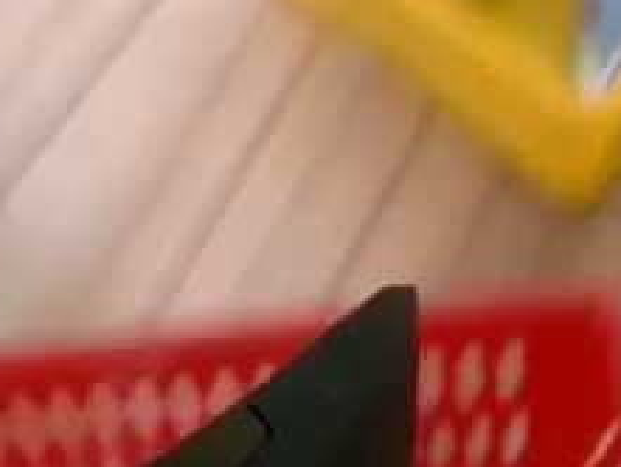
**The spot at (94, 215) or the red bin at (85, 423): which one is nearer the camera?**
the red bin at (85, 423)

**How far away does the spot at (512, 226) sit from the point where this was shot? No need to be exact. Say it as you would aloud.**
twenty-one centimetres

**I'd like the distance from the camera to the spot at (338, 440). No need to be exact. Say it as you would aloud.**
seven centimetres

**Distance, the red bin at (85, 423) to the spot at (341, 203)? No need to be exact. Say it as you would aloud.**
nine centimetres

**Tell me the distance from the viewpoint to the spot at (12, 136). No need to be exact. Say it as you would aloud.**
twenty-six centimetres

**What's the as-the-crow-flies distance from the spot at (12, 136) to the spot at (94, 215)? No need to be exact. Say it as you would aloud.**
four centimetres

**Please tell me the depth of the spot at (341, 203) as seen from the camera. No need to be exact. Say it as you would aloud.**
twenty-three centimetres

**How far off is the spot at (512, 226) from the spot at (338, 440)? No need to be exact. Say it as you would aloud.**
fifteen centimetres

